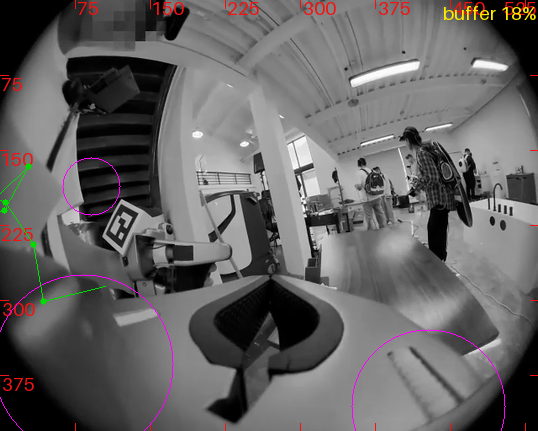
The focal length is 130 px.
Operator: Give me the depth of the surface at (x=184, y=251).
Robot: About 0.14 metres.
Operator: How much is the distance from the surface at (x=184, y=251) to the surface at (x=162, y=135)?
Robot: That's roughly 2.13 metres.
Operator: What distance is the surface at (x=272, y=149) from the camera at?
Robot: Approximately 1.24 metres.
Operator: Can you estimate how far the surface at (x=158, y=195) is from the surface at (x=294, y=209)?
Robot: Around 2.19 metres, point to point.
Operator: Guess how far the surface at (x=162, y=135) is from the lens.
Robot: Looks like 1.29 metres.
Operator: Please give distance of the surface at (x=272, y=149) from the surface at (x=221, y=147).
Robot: About 6.49 metres apart.
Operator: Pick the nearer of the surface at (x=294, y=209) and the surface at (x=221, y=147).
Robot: The surface at (x=294, y=209) sits closer.
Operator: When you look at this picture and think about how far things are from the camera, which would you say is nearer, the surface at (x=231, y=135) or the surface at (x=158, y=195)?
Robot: It looks like the surface at (x=158, y=195) is nearer.
